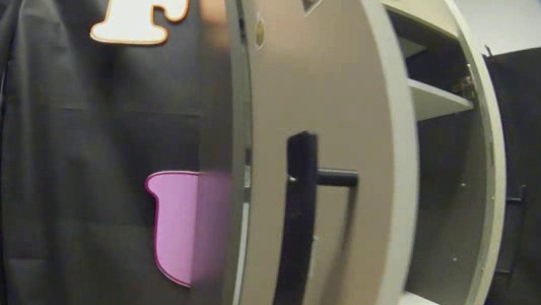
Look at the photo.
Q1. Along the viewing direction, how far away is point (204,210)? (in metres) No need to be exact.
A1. 0.55

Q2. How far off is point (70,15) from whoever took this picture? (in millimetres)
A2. 619

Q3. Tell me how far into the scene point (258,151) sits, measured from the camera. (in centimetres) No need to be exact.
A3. 35

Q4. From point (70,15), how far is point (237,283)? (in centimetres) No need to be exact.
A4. 75

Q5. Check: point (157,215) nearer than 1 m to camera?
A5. yes

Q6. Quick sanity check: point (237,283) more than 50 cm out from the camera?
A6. no

